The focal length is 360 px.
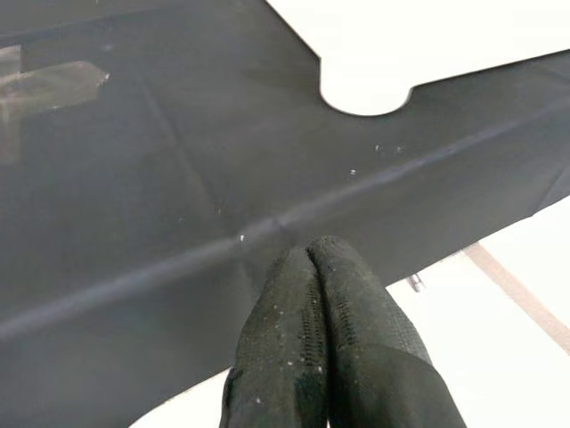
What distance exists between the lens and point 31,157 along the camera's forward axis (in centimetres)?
22.6

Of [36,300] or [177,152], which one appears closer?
[36,300]

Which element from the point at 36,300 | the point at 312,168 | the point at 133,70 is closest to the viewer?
the point at 36,300

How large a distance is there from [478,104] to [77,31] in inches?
13.68

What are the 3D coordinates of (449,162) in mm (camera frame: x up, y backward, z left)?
(34, -232, -105)

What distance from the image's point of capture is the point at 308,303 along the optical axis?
0.067 meters

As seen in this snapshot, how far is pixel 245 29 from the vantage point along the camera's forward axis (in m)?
0.323

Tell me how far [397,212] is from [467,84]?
0.384 ft

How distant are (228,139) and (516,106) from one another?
20.1 cm

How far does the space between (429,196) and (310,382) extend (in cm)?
21.4

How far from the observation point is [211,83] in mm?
270

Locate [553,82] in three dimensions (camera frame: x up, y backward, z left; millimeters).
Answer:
(100, -269, -200)

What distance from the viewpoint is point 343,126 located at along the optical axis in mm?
238

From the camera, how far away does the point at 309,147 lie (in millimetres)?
227

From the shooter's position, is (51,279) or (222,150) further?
(222,150)

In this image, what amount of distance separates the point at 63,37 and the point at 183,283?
0.917 feet

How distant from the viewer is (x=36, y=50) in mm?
311

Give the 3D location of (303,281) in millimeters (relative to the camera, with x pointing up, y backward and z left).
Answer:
(-13, -73, -3)

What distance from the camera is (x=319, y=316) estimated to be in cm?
6.7

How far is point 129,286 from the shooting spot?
177 mm

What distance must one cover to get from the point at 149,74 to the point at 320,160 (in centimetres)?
16.0

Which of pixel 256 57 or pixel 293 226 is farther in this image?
pixel 256 57

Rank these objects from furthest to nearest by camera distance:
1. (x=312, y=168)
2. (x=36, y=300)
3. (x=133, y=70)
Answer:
(x=133, y=70)
(x=312, y=168)
(x=36, y=300)
